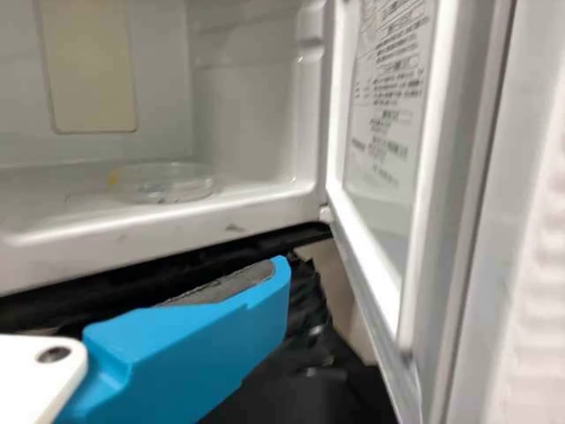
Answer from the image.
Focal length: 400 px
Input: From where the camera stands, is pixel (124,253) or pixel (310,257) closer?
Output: pixel (124,253)
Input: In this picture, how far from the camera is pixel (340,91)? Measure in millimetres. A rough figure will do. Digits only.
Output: 354
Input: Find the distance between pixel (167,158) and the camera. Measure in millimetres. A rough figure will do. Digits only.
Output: 548
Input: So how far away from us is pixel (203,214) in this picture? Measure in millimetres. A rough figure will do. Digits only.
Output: 309
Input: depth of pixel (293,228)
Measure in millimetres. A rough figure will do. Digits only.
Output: 403
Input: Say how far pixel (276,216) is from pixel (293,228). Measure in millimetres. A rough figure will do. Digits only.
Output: 41
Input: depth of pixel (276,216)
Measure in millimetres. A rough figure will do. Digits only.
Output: 368
